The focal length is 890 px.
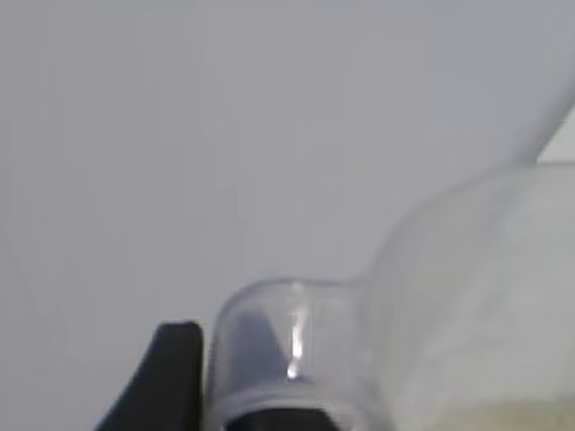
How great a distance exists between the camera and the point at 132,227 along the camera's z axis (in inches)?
17.37

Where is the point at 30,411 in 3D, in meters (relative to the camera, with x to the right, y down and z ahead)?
(-0.118, 0.090, 0.408)

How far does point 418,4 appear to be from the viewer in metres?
0.57

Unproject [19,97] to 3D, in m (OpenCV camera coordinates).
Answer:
(-0.123, -0.054, 0.402)

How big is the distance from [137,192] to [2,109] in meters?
0.08

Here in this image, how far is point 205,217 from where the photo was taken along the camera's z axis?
0.47m

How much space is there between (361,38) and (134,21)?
0.16 m

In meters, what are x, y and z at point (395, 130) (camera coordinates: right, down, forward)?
(0.067, -0.053, 0.565)

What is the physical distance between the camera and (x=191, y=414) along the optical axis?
3.77 inches

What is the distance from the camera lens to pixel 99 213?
429 mm

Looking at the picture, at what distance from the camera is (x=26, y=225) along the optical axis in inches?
15.93

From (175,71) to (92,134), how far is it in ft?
0.20

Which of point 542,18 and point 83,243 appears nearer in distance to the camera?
point 83,243

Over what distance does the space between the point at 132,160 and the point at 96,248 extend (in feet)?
0.16

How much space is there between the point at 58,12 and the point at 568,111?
40.2 centimetres

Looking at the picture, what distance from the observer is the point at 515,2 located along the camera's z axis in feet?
2.09

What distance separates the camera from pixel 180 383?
0.329 feet

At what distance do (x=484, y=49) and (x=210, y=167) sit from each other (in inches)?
9.46

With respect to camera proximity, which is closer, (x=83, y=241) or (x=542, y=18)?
(x=83, y=241)

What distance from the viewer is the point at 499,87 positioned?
2.056 ft
